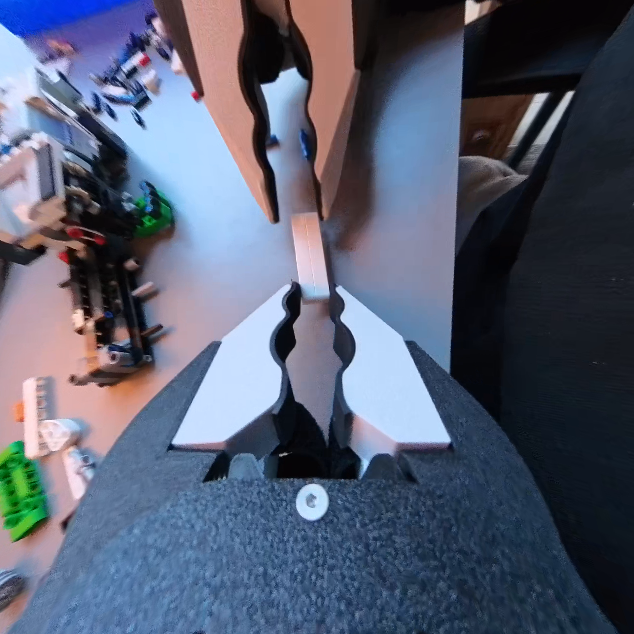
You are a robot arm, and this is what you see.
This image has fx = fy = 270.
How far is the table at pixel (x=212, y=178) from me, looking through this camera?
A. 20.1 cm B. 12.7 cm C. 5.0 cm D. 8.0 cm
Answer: A
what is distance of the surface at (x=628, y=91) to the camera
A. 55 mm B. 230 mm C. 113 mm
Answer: C
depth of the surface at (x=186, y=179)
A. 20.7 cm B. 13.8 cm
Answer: A
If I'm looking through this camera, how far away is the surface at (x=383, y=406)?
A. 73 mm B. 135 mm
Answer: A
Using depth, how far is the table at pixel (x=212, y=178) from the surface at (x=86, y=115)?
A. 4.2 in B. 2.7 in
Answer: A
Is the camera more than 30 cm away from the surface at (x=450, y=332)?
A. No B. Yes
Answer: A
